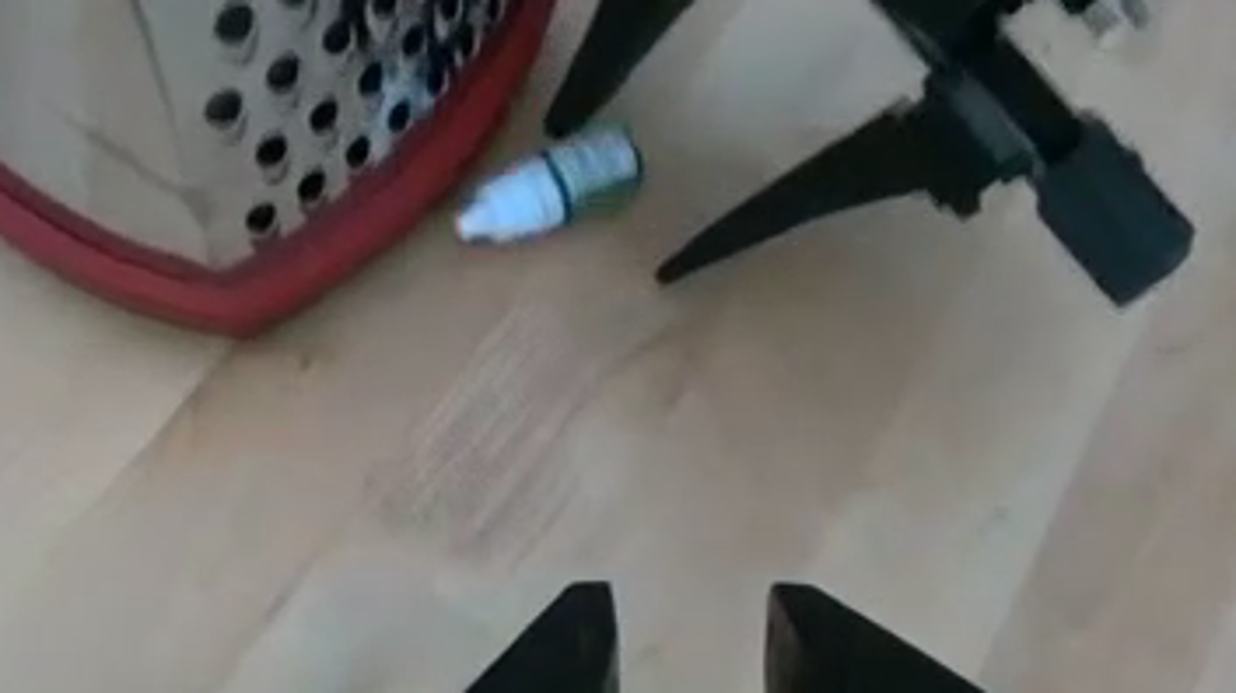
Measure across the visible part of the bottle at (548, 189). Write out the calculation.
Physical size: about 5.1 cm
Edges: (456, 230), (638, 150)
Size in the image = sqrt((638 - 456)^2 + (230 - 150)^2) = 199 px
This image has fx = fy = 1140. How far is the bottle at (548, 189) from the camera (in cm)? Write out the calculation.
Distance = focal length * physical size / size in the image = 1140 * 5.1 / 199 = 29.2 cm
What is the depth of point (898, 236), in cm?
30.5
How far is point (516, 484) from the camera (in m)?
0.266
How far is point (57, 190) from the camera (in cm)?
23.4
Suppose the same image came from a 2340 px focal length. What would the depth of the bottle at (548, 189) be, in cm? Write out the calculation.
Distance = focal length * physical size / size in the image = 2340 * 5.1 / 199 = 60.0 cm
